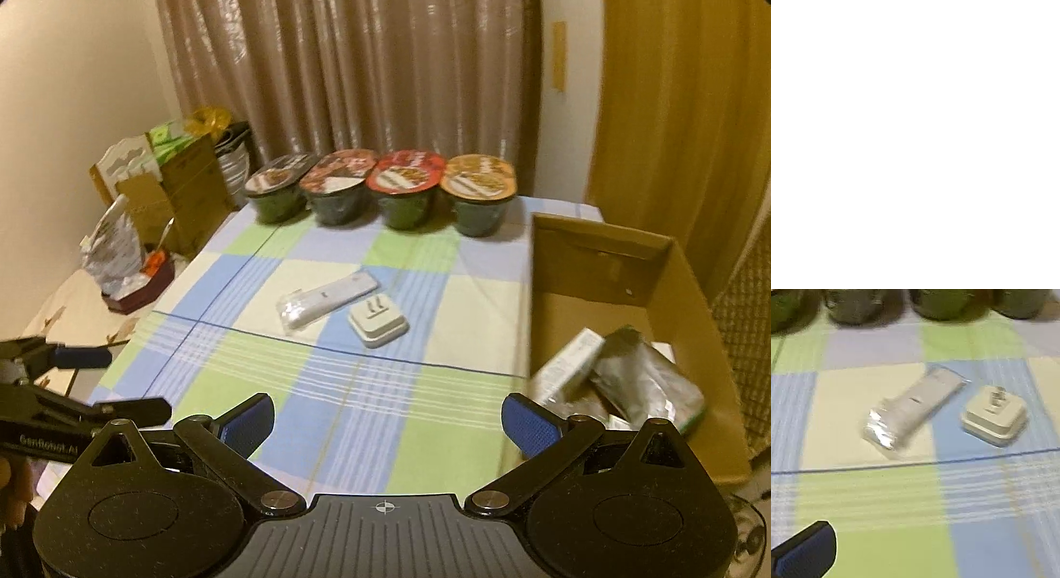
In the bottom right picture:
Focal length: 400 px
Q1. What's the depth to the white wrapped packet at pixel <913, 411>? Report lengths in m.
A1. 0.446 meters

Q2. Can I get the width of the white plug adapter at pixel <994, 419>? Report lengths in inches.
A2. 2.7 inches

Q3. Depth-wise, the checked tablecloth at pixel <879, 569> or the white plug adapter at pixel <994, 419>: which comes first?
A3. the checked tablecloth

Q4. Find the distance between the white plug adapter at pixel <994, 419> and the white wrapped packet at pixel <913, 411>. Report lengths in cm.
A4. 9.0 centimeters

